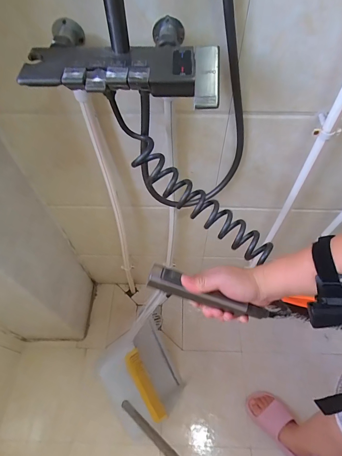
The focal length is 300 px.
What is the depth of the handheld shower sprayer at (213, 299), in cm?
41.4
